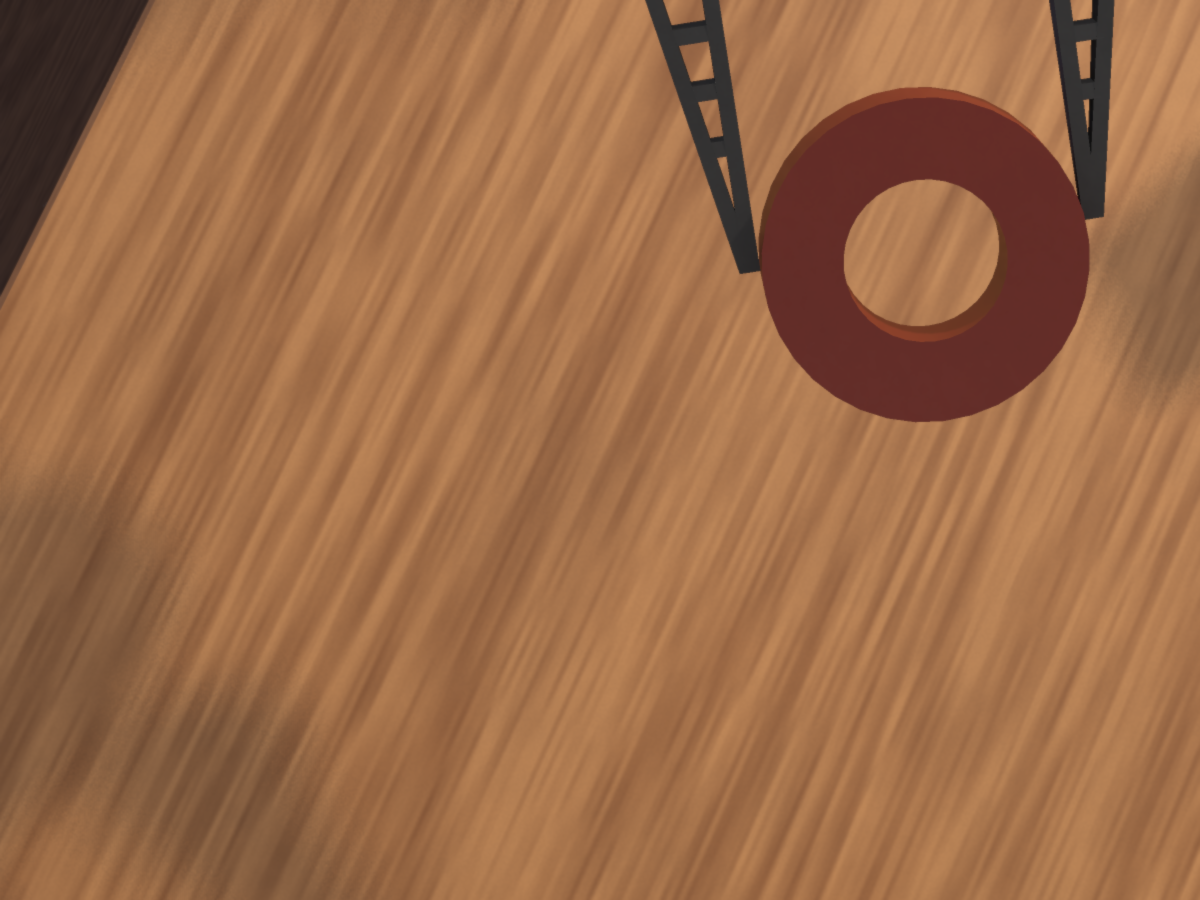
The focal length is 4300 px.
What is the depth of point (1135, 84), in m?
1.04
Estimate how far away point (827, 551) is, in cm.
101.3
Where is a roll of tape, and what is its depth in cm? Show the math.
Location: (963, 345)
Edge pixels: (861, 99), (985, 409)
Apparent size = √((985 − 861)² + (409 − 99)²) = 334 px
Physical size ≈ 6.5 cm
Distance = focal length × physical size / apparent size = 4300 × 6.5 / 334 = 83.7 cm
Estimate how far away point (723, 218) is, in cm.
84.3
